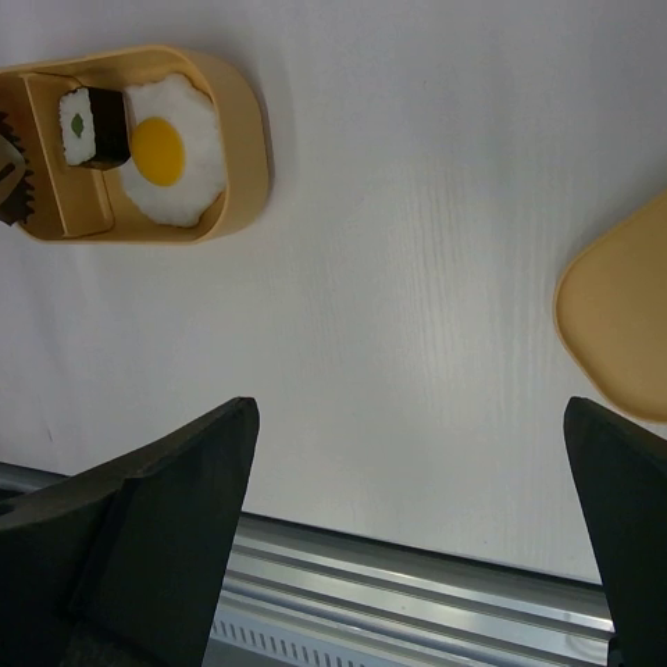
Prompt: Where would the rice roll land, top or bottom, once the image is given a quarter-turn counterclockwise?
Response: bottom

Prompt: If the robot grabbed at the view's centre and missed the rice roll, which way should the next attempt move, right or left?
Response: left

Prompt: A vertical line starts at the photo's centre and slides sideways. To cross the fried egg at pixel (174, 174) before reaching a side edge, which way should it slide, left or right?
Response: left

